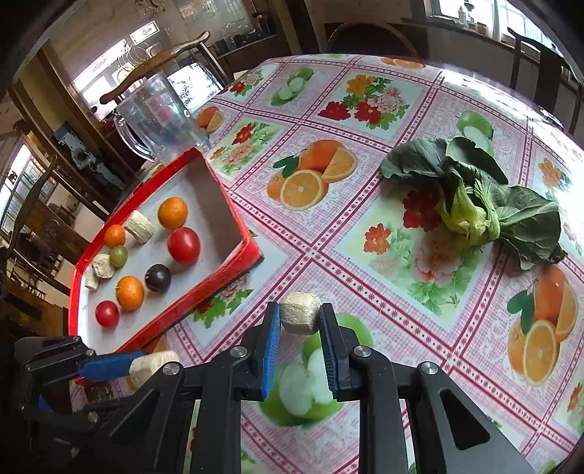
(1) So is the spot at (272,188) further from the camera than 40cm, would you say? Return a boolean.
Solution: False
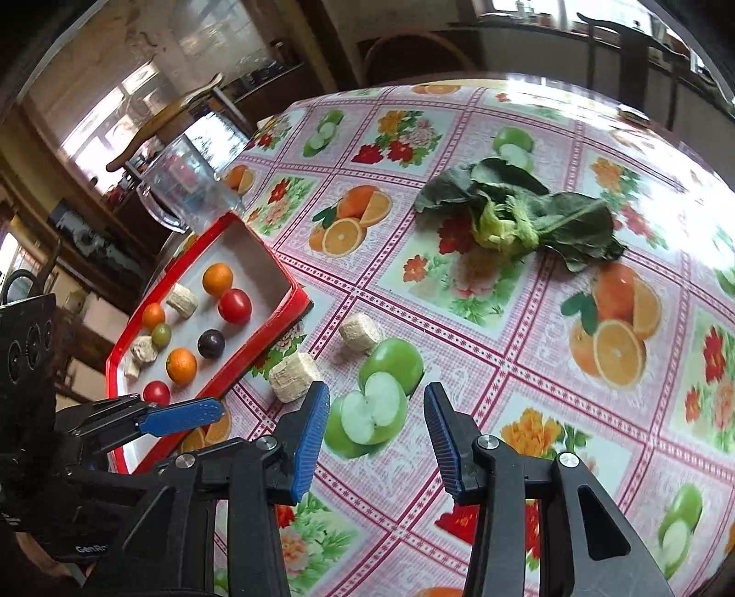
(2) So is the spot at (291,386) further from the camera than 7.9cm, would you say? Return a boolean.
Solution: True
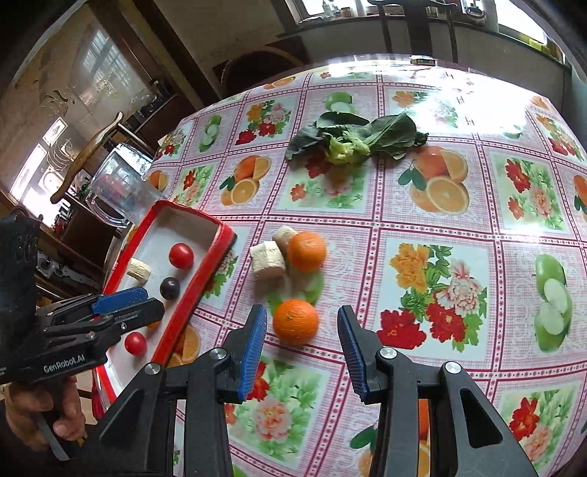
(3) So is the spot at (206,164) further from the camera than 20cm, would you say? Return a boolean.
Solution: True
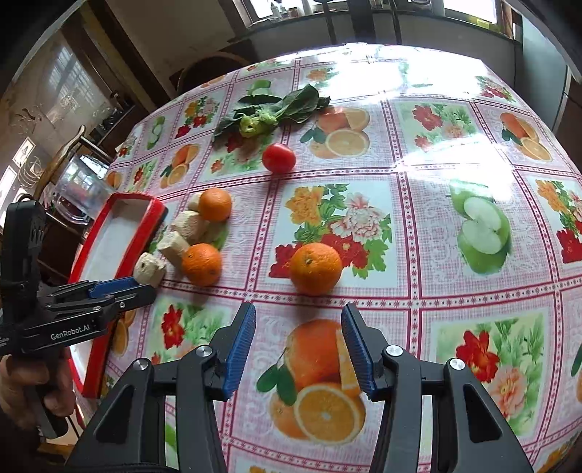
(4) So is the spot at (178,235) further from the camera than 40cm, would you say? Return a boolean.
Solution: False
